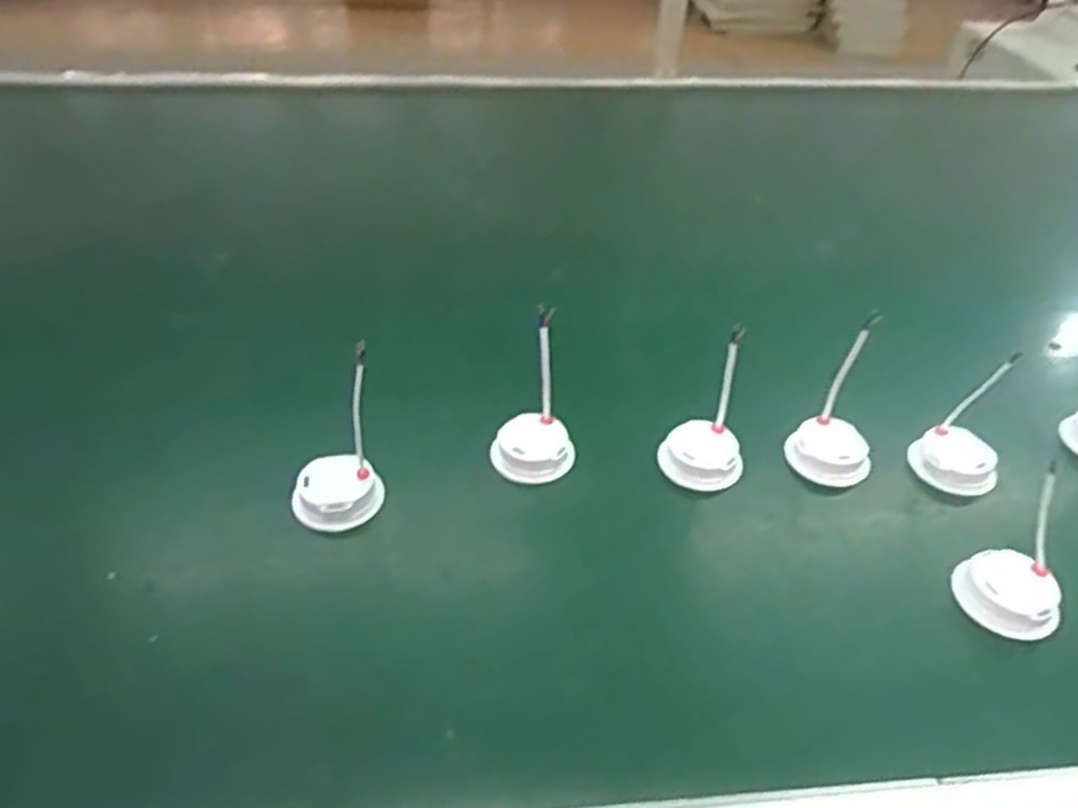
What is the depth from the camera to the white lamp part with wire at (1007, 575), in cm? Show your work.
Opposite edges: (1046, 471), (1054, 633)
Real size across the view ≈ 11.7 cm
Size in the image = √((1054 − 1046)² + (633 − 471)²) = 162 px
Focal length ≈ 790 px
Distance = focal length × real size ÷ size in the image = 790 × 11.7 ÷ 162 = 57.1 cm
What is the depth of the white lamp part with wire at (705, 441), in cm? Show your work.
Opposite edges: (744, 329), (657, 464)
Real size across the view ≈ 13.7 cm
Size in the image = √((744 − 657)² + (464 − 329)²) = 161 px
Distance = focal length × real size ÷ size in the image = 790 × 13.7 ÷ 161 = 67.2 cm
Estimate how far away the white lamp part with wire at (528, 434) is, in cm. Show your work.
Opposite edges: (551, 311), (494, 470)
Real size across the view ≈ 14.5 cm
Size in the image = √((551 − 494)² + (470 − 311)²) = 169 px
Distance = focal length × real size ÷ size in the image = 790 × 14.5 ÷ 169 = 67.8 cm
